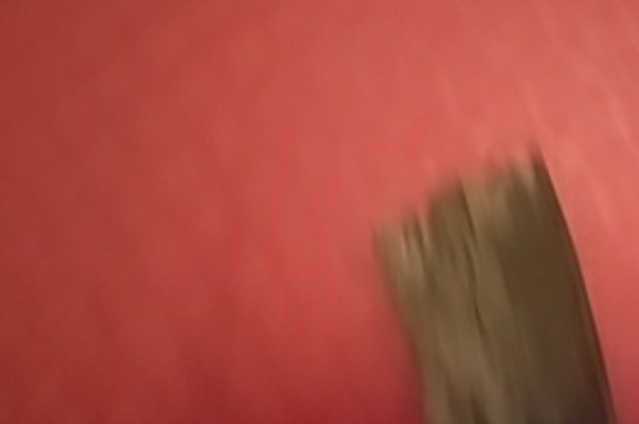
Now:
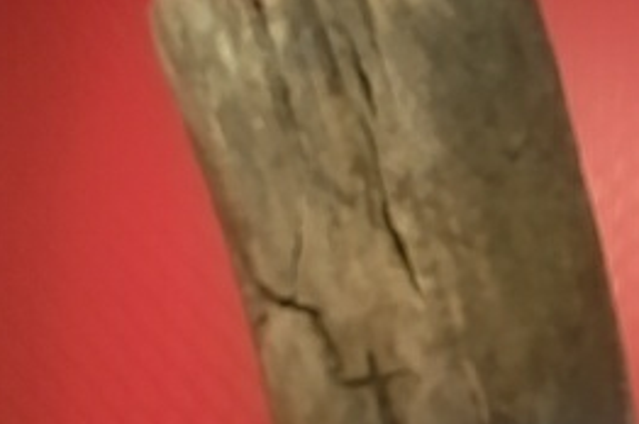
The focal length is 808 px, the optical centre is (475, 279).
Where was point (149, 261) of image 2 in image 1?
out of view
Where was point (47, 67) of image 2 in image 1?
out of view
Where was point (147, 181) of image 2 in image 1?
out of view
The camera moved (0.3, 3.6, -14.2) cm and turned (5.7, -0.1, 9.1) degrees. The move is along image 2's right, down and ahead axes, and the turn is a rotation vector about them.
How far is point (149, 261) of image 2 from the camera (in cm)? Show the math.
Same point in image 1: out of view, so can't triangulate
Depth by eye ~ 25.6 cm
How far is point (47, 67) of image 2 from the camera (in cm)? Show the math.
Same point in image 1: out of view, so can't triangulate
Depth by eye ~ 26.4 cm
